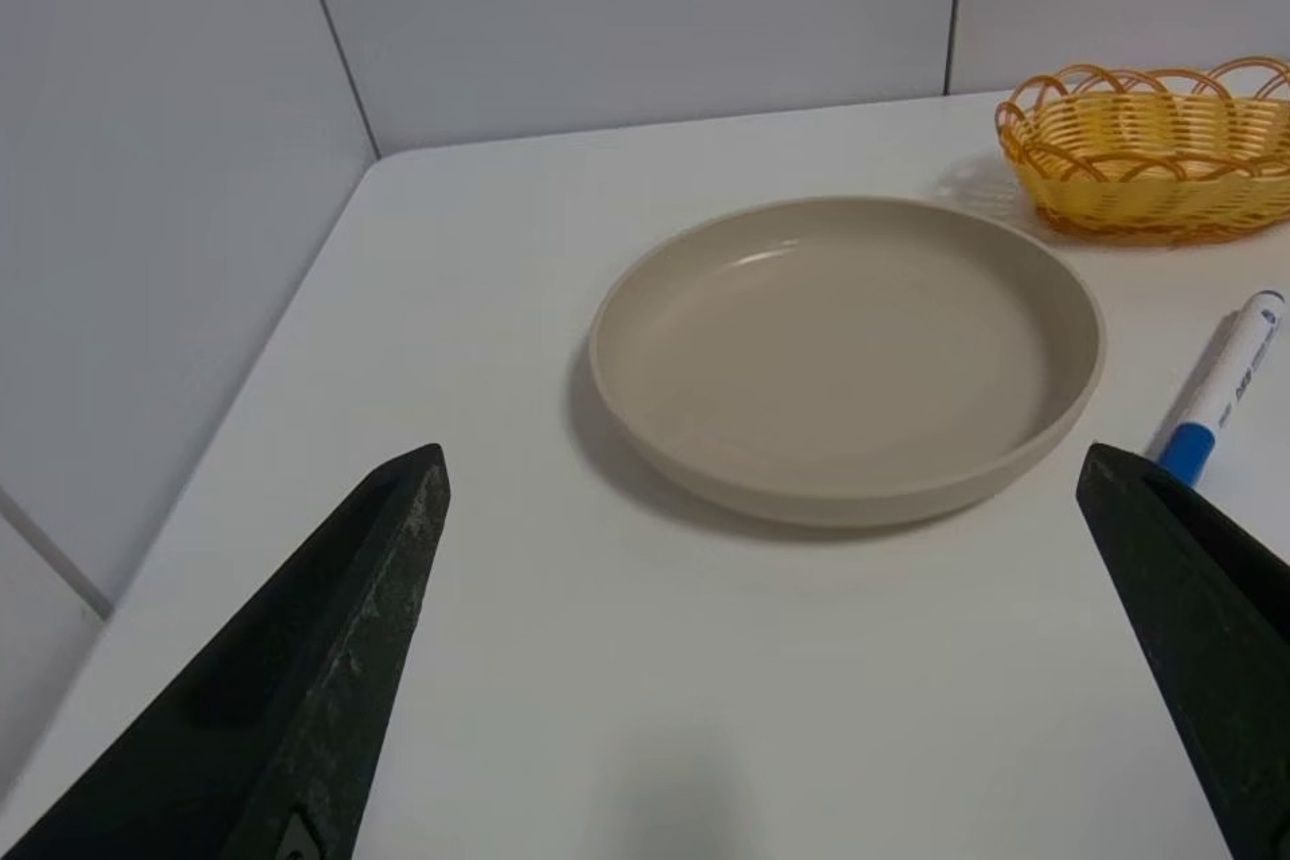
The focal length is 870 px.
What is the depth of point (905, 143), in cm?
54.4
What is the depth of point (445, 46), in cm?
58.7
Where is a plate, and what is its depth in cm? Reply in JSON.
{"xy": [845, 347], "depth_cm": 39.1}
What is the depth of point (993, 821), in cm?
24.3
